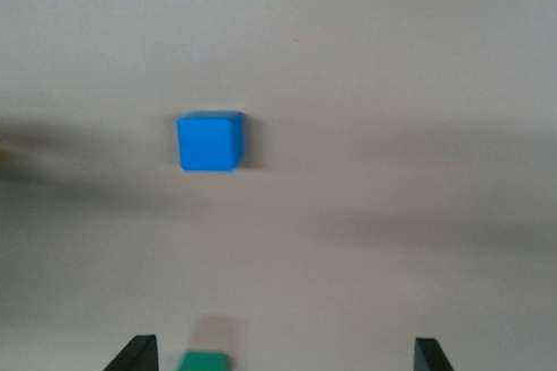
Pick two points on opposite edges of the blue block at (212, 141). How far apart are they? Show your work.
Real size ~ 6.1 cm
Edge pixels: (178, 141), (244, 141)
Size in the image = 244 - 178 = 66 px
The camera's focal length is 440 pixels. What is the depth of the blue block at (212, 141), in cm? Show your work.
Depth = focal length * real size / size in the image = 440 * 6.1 / 66 = 40.7 cm
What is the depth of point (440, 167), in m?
0.45
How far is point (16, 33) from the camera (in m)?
0.42
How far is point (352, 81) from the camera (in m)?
0.42
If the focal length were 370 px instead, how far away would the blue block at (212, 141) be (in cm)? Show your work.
Depth = focal length * real size / size in the image = 370 * 6.1 / 66 = 34.2 cm
